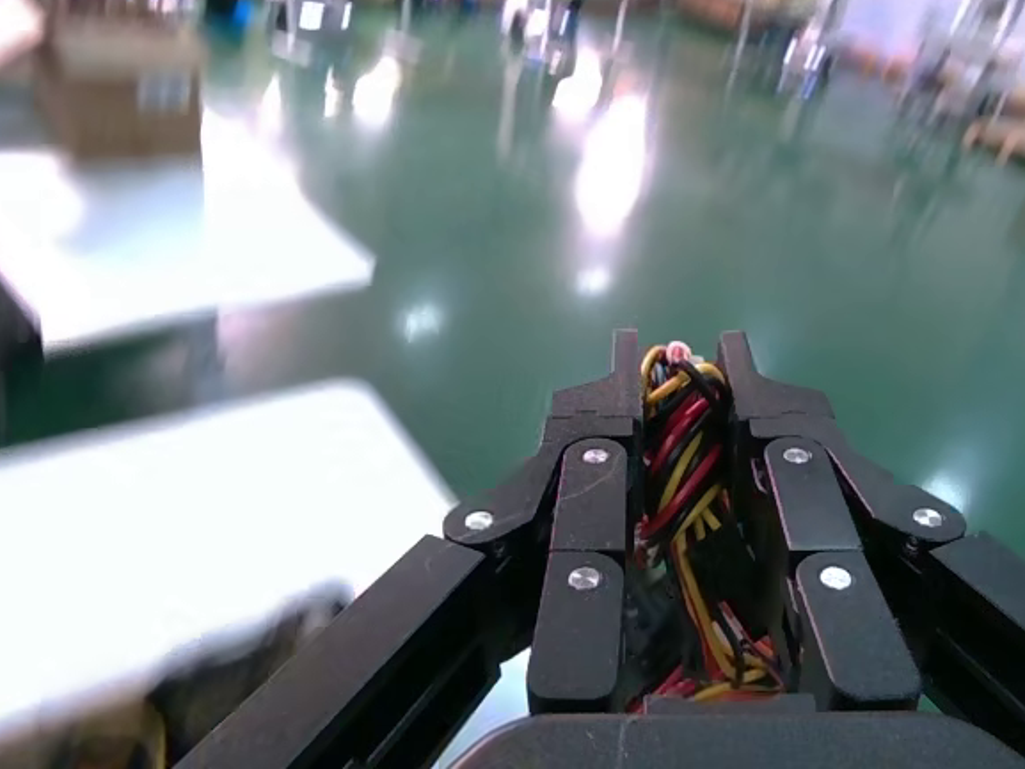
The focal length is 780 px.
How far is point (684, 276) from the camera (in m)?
3.189
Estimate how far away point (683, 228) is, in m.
3.636
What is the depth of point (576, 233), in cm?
332.7
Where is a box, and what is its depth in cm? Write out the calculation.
Location: (118, 77)
Endpoints: (119, 18), (119, 157)
Span in the image = 157 − 18 = 139 px
True span ≈ 28.0 cm
Distance from the camera = focal length × true span ÷ span in the image = 780 × 28.0 ÷ 139 = 157.1 cm
